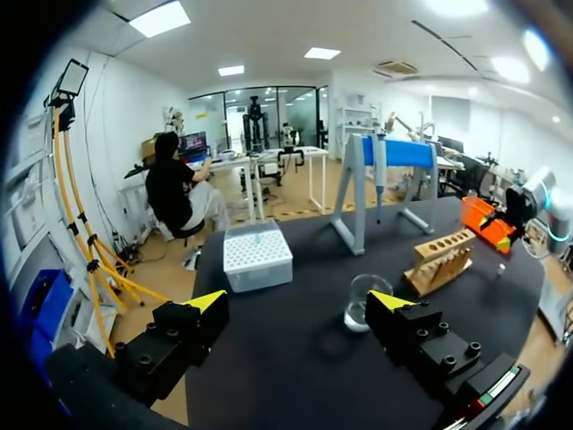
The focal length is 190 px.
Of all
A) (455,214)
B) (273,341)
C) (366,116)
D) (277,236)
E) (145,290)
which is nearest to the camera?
(273,341)

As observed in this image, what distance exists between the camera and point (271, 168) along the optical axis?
124.76 inches

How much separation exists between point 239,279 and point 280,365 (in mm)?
174

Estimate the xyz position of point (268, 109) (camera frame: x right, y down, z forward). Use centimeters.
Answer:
(-84.7, -345.5, 494.2)

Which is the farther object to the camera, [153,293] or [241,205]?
[241,205]

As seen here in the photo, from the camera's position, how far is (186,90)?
3811 millimetres

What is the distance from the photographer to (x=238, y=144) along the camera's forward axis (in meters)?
5.25

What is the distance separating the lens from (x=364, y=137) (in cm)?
37.3

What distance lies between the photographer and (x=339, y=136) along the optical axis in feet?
14.45

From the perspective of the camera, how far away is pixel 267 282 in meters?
0.36

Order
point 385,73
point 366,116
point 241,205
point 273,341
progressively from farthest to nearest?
point 366,116 → point 385,73 → point 241,205 → point 273,341

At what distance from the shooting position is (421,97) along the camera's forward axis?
161.78 inches

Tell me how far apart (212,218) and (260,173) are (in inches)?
69.88

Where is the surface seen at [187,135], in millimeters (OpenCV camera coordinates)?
(-1194, -975, 1677)

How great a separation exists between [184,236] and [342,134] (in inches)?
167.77

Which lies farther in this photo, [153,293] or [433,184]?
[153,293]

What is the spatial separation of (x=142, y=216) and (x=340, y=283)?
269.6 cm

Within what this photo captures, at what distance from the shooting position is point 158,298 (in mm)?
1141

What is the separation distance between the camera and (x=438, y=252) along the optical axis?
0.991ft

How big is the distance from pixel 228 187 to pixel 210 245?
305.2 cm

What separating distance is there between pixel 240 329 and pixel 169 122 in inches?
178.68

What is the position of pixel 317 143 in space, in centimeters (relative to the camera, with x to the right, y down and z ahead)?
(68.6, -262.4, 578.0)

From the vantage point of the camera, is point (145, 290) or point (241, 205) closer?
point (145, 290)
